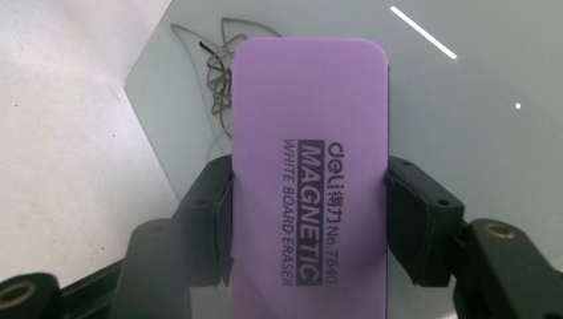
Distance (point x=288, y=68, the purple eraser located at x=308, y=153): 24 millimeters.
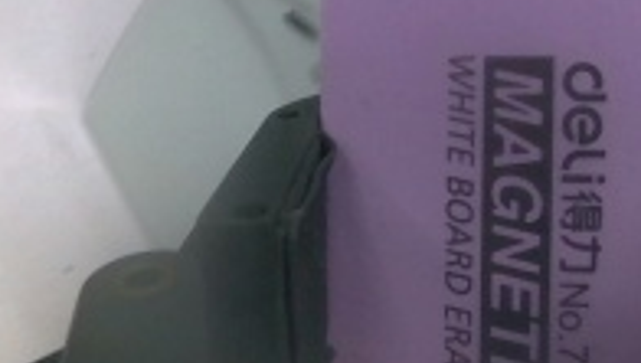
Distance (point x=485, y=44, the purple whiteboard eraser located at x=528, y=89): 7 millimeters.
